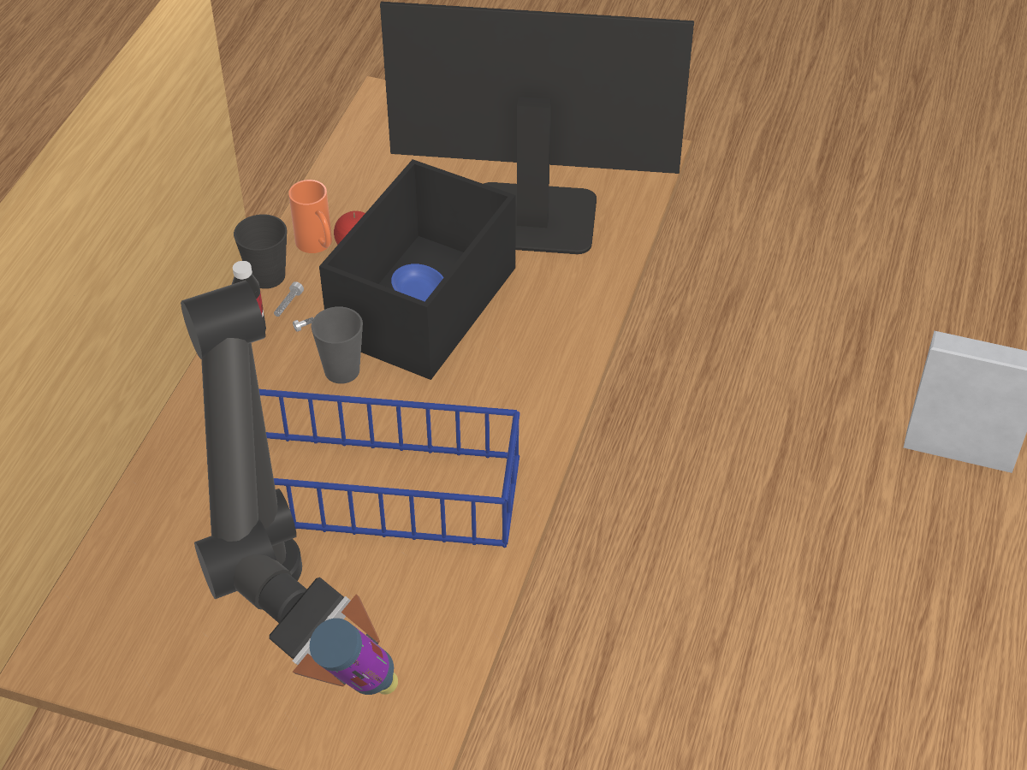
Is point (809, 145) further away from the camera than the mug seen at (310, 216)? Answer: yes
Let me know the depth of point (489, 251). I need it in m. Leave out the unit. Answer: 2.74
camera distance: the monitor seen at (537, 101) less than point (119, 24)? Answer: yes
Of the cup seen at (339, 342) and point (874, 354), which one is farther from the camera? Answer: point (874, 354)
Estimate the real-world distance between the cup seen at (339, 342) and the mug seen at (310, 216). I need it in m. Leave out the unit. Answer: 0.33
